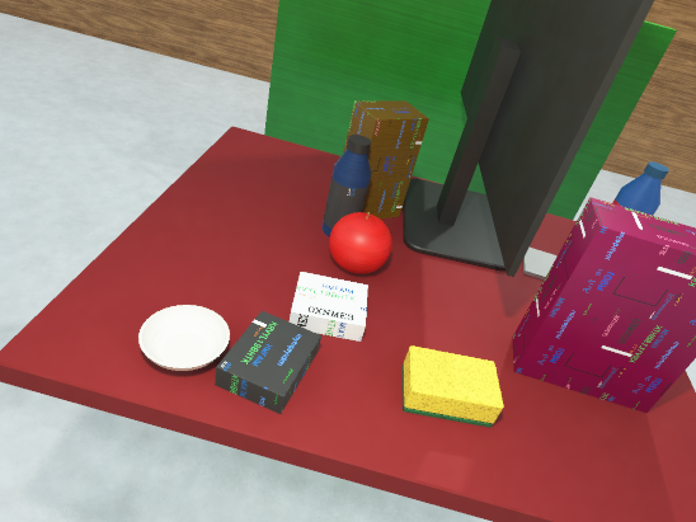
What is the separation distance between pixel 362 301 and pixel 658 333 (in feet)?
1.022

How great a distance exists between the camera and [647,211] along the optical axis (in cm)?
76.4

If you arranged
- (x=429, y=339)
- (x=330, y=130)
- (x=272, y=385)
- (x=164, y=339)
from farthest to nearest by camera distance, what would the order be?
1. (x=330, y=130)
2. (x=429, y=339)
3. (x=164, y=339)
4. (x=272, y=385)

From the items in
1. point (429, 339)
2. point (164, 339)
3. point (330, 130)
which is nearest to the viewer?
point (164, 339)

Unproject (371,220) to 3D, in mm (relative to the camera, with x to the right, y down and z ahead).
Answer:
(30, -51, 651)

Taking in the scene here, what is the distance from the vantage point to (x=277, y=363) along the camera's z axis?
50.0 cm

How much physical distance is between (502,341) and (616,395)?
137mm

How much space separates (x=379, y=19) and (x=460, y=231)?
52.2cm

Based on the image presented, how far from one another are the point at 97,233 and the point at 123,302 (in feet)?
5.553

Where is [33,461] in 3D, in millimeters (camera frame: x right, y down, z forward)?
(-794, 507, 1323)

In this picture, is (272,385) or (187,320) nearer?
(272,385)

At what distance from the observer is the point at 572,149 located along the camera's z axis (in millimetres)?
448

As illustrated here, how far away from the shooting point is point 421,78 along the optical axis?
1099 millimetres

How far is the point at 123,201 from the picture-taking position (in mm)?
2272

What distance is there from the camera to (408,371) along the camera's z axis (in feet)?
1.736

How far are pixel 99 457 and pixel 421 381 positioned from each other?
3.888 feet

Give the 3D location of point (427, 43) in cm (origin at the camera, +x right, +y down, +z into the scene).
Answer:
(16.3, -44.6, 105.8)

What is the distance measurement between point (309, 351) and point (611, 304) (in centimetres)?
30.8

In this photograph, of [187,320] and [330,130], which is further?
[330,130]

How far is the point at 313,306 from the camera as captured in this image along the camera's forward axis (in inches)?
22.69

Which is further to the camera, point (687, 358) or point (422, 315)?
point (422, 315)

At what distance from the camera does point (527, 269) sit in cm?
76.2

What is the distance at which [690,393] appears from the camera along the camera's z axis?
0.627m
